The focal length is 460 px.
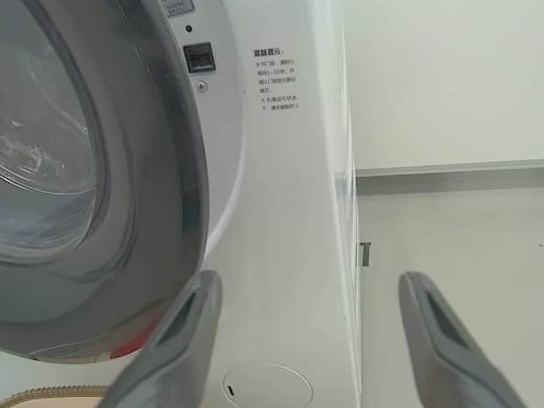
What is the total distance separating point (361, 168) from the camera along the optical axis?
104.5 cm

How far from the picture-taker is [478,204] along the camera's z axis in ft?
3.281

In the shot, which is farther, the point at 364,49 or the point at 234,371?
the point at 364,49

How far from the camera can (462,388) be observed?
0.231 feet

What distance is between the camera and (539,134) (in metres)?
0.942

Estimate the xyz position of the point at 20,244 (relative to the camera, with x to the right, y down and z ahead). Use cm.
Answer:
(-24.8, 4.0, 45.4)

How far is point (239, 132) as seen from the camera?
391mm

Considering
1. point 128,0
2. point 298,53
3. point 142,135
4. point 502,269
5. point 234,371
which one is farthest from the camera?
point 502,269

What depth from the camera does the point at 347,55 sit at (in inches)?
37.05

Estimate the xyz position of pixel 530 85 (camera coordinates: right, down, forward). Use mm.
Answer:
(506, -231, 905)

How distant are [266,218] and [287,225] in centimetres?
2.0

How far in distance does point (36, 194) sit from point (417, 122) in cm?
75.6

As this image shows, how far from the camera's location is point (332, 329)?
463 mm

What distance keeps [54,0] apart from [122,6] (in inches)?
1.93

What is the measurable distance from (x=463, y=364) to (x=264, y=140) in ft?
1.031

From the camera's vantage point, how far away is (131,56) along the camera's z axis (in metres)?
0.266

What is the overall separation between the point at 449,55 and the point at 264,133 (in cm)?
67.8

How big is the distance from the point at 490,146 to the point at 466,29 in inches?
9.48

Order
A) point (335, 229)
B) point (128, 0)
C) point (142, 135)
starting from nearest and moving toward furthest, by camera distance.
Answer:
point (128, 0), point (142, 135), point (335, 229)

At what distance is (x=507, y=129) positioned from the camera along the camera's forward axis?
3.114 ft

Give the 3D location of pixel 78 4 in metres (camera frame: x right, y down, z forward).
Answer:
(-0.103, -0.105, 0.264)

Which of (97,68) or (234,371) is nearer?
(97,68)

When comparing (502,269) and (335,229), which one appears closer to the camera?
(335,229)
